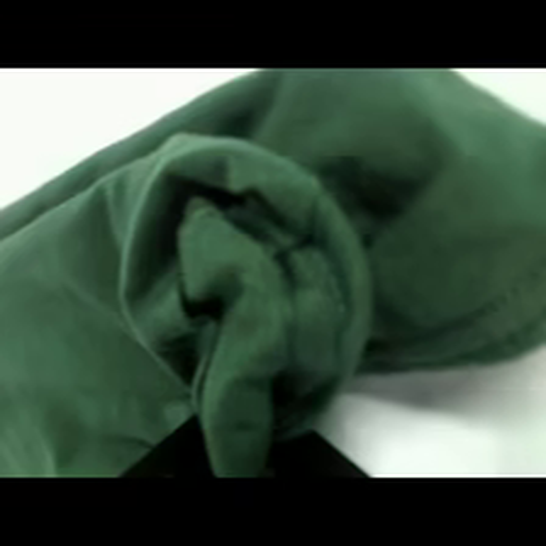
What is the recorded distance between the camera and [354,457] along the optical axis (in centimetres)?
14.8

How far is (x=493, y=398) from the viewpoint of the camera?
4.88 inches
